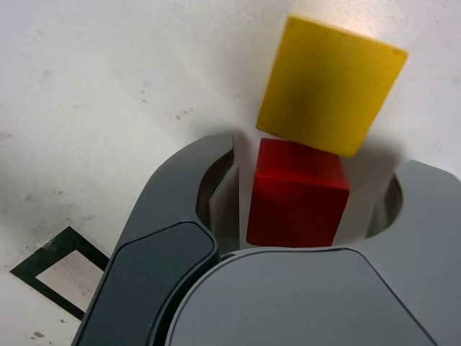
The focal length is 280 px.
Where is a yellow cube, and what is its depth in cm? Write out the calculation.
Position in the image: (333, 75)
Edges: (313, 147), (349, 32)
Apparent size = sqrt((349 - 313)^2 + (147 - 32)^2) = 121 px
Actual size ≈ 4.1 cm
Depth = focal length * actual size / apparent size = 280 * 4.1 / 121 = 9.5 cm
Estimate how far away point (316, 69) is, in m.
0.096
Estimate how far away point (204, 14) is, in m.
0.120
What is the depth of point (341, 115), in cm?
10.2
